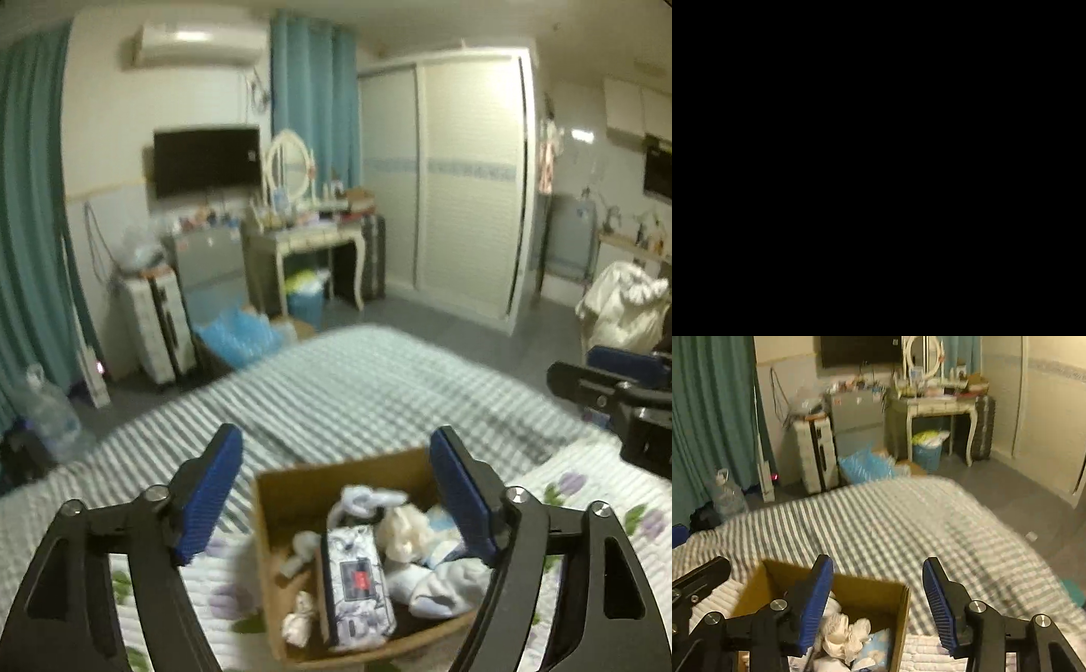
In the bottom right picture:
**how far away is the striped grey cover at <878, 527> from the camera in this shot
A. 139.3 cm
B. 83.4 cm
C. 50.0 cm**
C

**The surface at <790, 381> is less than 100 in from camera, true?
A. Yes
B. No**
A

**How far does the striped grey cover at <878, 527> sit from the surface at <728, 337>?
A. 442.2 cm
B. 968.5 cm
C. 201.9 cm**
C

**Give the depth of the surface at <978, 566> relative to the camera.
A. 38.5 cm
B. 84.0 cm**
A

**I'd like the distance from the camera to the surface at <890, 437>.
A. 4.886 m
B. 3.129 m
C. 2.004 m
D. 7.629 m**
C

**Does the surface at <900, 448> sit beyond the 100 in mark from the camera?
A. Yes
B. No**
B

